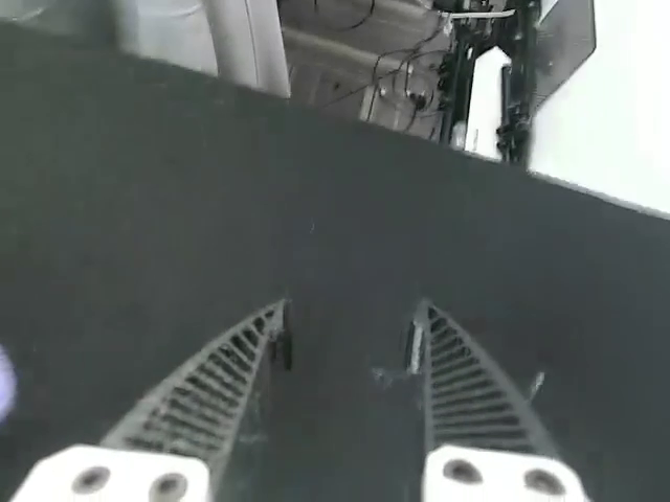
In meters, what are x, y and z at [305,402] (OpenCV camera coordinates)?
(-0.015, 0.099, 0.298)

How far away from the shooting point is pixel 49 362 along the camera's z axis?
0.948ft

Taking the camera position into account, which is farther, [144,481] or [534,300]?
[534,300]

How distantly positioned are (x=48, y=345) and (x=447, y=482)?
0.945ft

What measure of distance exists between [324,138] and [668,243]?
274mm

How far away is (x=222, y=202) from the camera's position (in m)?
0.334

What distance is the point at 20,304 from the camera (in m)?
0.297

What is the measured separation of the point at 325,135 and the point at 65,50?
0.204m

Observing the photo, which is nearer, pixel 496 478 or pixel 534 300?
pixel 496 478

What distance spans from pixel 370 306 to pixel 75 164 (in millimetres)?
225

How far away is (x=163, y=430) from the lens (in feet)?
0.279

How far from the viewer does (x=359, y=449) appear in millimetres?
293

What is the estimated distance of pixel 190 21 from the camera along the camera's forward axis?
45.8cm

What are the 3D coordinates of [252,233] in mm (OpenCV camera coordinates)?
(-53, -8, 329)

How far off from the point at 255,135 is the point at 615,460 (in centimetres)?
32.9

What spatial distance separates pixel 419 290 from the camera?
0.330 metres

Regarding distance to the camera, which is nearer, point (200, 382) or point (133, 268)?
point (200, 382)

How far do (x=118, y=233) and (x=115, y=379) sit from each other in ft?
0.308

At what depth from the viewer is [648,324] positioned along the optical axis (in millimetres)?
339

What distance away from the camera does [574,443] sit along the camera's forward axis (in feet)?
1.007

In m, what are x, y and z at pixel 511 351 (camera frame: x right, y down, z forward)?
(0.123, 0.072, 0.322)
